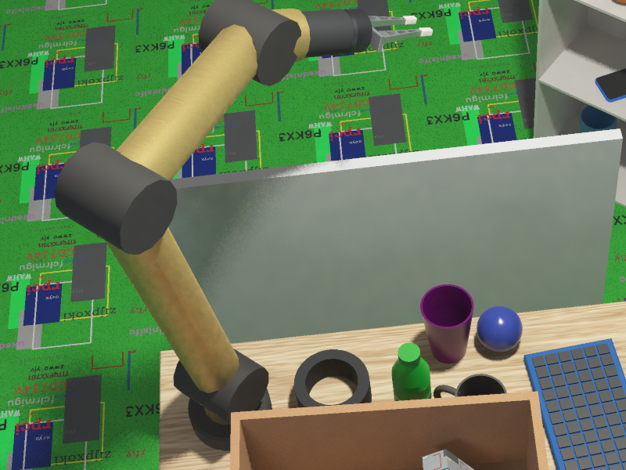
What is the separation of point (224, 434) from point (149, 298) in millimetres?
368

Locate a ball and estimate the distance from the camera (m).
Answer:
[499,328], 1.943 m

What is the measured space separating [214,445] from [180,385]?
0.111 m

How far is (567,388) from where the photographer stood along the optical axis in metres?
1.928

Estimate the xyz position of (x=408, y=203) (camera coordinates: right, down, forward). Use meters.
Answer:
(0.151, -0.050, 2.154)

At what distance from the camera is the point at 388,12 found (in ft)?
11.477

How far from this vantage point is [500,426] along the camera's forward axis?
1.801m

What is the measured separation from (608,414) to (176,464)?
61.3 cm

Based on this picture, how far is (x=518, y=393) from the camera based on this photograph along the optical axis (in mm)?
1754

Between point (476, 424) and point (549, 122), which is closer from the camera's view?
point (476, 424)

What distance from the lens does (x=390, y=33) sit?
1854 mm

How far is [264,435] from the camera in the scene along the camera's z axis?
1.808m

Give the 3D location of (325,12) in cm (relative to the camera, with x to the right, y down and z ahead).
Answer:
(1.6, -29.3, 179.4)

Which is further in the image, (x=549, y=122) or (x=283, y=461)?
(x=549, y=122)

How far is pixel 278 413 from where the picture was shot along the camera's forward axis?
5.816 ft

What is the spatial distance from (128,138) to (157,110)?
0.057 meters

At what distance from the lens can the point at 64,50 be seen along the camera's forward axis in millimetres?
3535

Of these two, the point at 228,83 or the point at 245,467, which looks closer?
the point at 228,83

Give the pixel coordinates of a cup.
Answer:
[447, 313]
